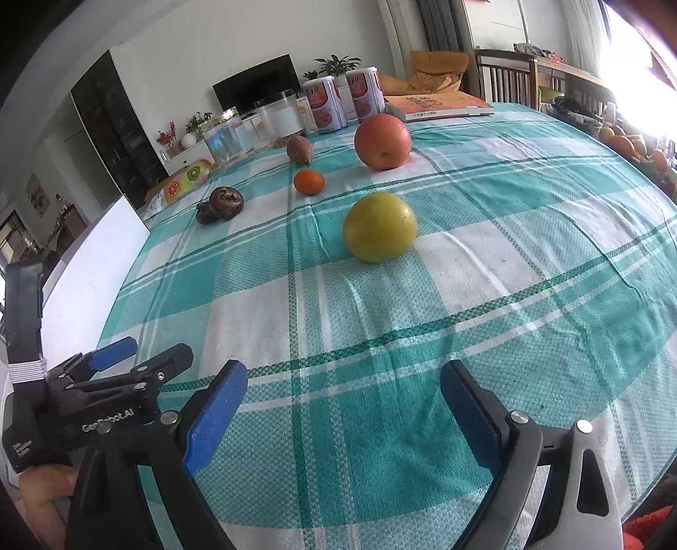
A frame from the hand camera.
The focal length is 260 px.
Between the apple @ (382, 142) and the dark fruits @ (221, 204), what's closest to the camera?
The apple.
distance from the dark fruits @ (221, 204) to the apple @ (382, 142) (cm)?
20.7 cm.
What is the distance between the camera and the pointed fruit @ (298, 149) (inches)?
13.6 in.
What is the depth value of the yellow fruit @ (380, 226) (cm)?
16.2 cm.
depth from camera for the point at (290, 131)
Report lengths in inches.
17.7 in.
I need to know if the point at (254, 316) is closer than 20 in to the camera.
Yes.
